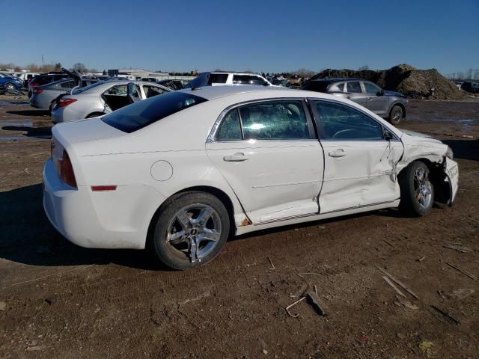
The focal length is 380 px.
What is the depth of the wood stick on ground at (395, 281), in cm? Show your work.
Endpoints: (376, 266), (418, 298)
True size: about 45.0 cm
Size in pixels = sqrt((418 - 376)^2 + (298 - 266)^2) = 53 px
Depth = focal length * true size / size in pixels = 380 * 45.0 / 53 = 322.6 cm
